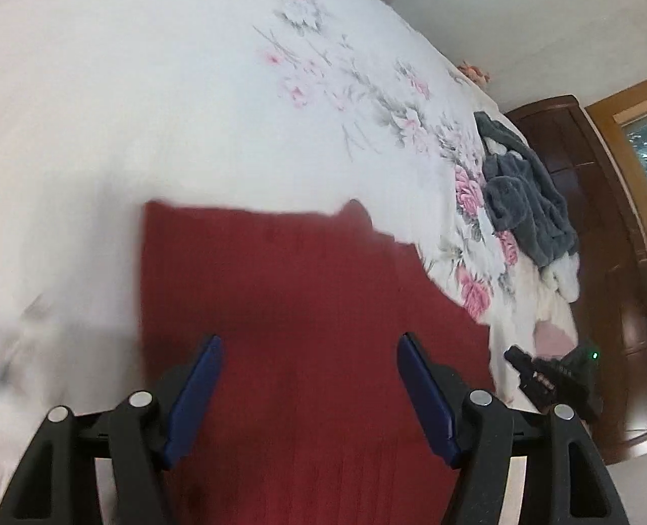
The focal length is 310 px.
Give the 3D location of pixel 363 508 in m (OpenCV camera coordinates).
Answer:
(0.039, 0.223, 0.213)

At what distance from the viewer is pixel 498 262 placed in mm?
610

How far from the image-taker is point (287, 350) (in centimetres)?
22.0

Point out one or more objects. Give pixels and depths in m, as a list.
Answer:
- red knit sweater (310, 326): 0.241 m
- bed (108, 89): 0.179 m

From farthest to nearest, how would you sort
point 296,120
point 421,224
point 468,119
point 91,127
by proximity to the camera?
point 468,119
point 421,224
point 296,120
point 91,127

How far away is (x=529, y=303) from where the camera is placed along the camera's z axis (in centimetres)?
70.7

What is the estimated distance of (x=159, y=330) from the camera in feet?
0.538

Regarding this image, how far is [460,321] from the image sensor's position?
412mm

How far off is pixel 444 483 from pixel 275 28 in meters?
0.694

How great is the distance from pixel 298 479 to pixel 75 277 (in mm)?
202

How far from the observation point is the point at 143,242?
6.87 inches

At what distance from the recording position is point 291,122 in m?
0.336

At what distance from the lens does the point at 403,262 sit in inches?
14.56

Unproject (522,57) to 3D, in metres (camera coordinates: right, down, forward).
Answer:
(1.308, -1.304, 1.355)

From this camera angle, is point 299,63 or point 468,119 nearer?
point 299,63

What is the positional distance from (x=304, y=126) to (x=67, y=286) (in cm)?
30.9

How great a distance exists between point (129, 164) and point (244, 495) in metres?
0.245

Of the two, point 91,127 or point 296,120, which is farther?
point 296,120
